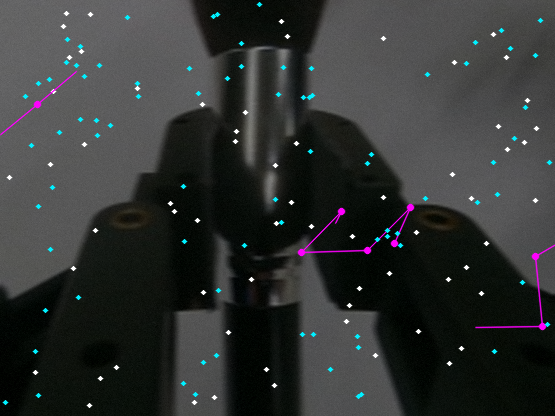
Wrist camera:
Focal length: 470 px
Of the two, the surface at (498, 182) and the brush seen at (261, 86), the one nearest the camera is the brush seen at (261, 86).
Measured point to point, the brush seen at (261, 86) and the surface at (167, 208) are 3.3 cm apart.
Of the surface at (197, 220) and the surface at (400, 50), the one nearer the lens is the surface at (197, 220).
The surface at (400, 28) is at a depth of 28.2 cm.
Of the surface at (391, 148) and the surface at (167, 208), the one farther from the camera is the surface at (391, 148).
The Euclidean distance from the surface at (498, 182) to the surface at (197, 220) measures 21.3 cm.
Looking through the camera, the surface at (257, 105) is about 9.6 cm away.
